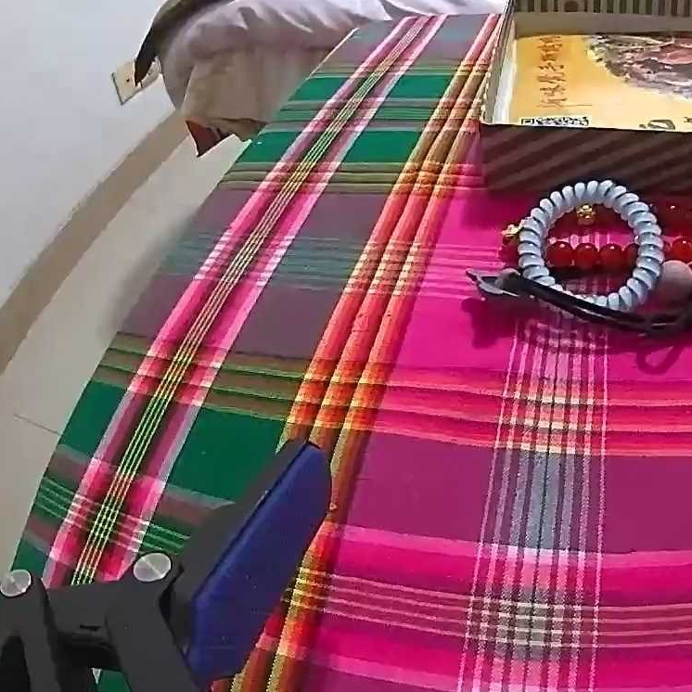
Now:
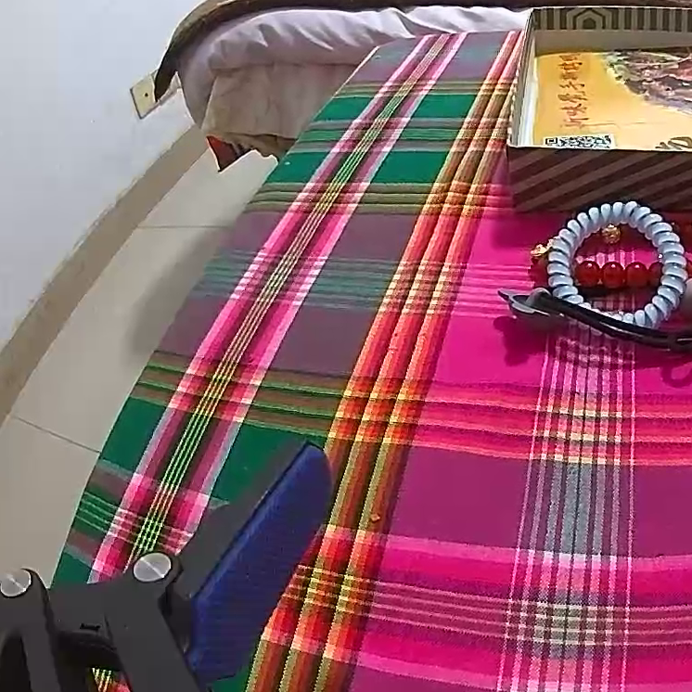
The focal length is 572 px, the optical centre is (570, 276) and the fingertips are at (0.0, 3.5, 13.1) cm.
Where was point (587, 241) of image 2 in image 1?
[560, 221]
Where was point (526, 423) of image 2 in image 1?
[492, 409]
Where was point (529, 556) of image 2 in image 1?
[492, 550]
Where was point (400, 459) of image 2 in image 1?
[359, 446]
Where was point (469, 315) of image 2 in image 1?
[437, 297]
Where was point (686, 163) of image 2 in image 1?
[666, 143]
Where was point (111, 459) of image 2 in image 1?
[70, 443]
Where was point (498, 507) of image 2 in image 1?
[461, 498]
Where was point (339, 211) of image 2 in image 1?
[309, 191]
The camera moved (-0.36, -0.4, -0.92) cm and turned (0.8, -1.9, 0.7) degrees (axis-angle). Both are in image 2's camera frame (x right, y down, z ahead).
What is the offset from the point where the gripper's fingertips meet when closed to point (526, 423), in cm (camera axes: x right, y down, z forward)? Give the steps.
Match in image 1: (492, 409)
Lens distortion: too large to triangulate
Depth ~ 18.1 cm
Right of the camera = (x - centre x) * depth / focal length = (526 - 570) * 18.1 / 572 = -1.4 cm
Down from the camera = (y - centre y) * depth / focal length = (423 - 276) * 18.1 / 572 = 4.7 cm
From the fingertips = (right, down, depth) - fingertips = (-1.4, 4.7, 18.1) - (0.0, 3.5, 13.1) = (-1.4, 1.2, 5.0) cm
Between the fingers? no
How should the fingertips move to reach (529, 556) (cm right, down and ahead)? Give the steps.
Match in image 1: (492, 550)
Lens distortion: too large to triangulate
Depth ~ 14.7 cm
Right of the camera ~ -1.2 cm
Down from the camera ~ 7.9 cm
From the fingertips = (right, down, depth) - fingertips = (-1.2, 7.9, 14.7) - (0.0, 3.5, 13.1) = (-1.2, 4.4, 1.6) cm
Between the fingers? no
